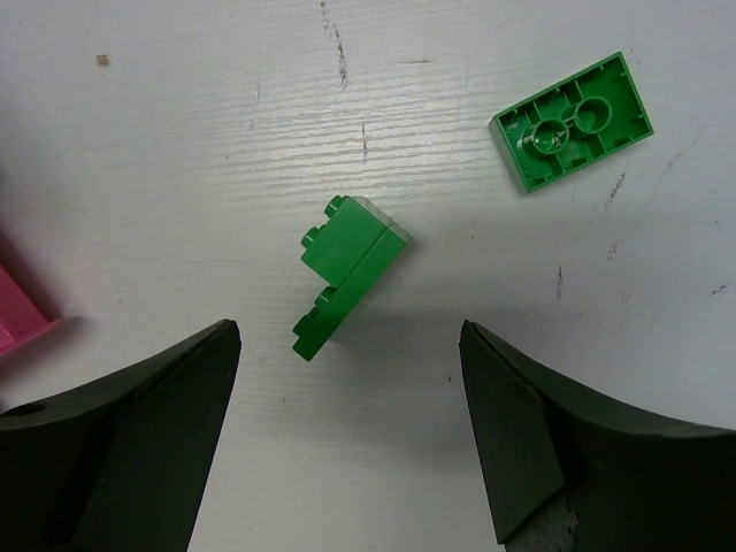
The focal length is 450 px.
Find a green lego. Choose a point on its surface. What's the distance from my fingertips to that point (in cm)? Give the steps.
Where the fingertips would meet: at (349, 333), depth ≈ 14.9 cm
Green lego: at (587, 117), depth ≈ 16.8 cm
Ahead = object depth − fingertip depth = 16.8 − 14.9 = 1.9 cm
Right of the fingertips ≈ 8.9 cm
Down from the fingertips ≈ -7.9 cm
Distance = √(ahead² + right² + down²) = √(1.9² + 8.9² + (-7.9)²) = 12.1 cm
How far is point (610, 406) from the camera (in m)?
0.08
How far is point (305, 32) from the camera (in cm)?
19.1
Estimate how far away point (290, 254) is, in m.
0.21
